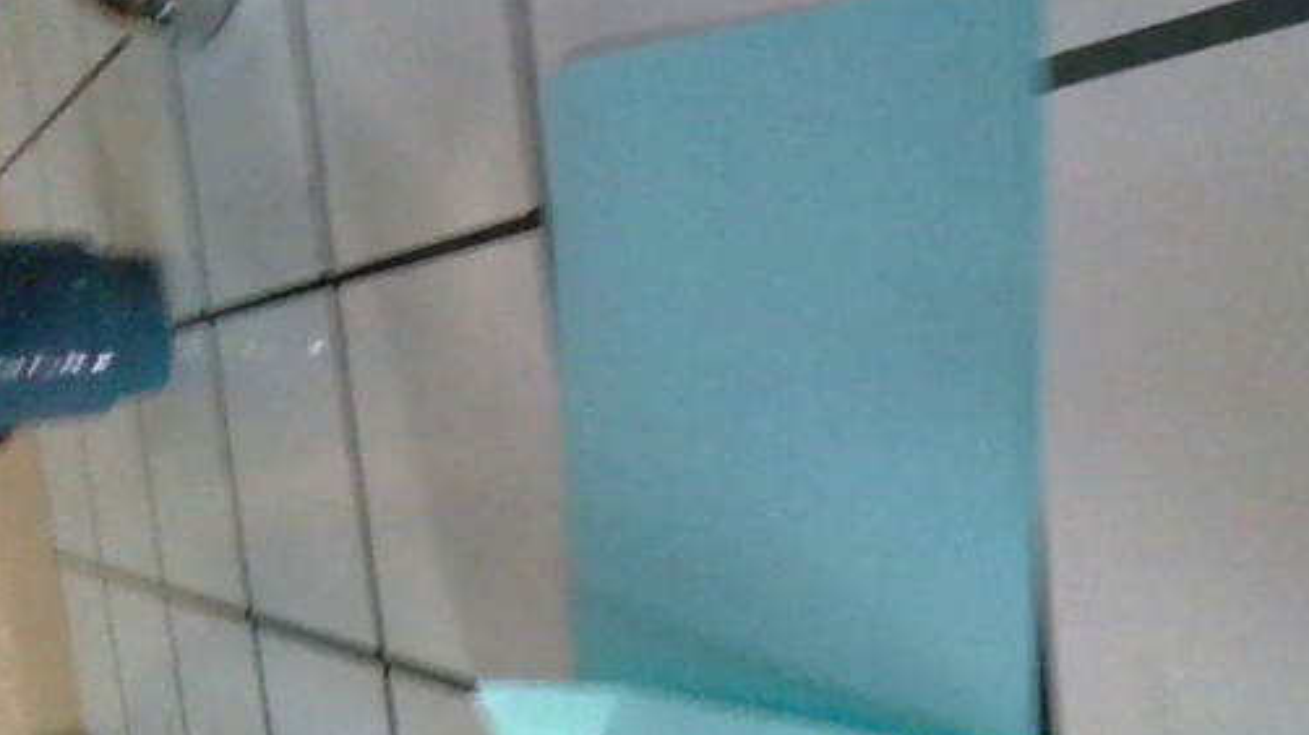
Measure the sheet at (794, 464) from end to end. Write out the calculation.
Physical size ~ 10.6 cm
Edges: (793, 12), (796, 713)
Size in the image = sqrt((796 - 793)**2 + (713 - 12)**2) = 701 px
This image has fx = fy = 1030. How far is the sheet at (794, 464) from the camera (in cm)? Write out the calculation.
Distance from the camera = focal length * physical size / size in the image = 1030 * 10.6 / 701 = 15.6 cm
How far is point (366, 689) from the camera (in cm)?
28.1
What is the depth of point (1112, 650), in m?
0.12
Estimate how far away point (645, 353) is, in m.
0.18
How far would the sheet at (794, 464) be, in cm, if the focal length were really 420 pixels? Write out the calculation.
Distance from the camera = focal length * physical size / size in the image = 420 * 10.6 / 701 = 6.4 cm
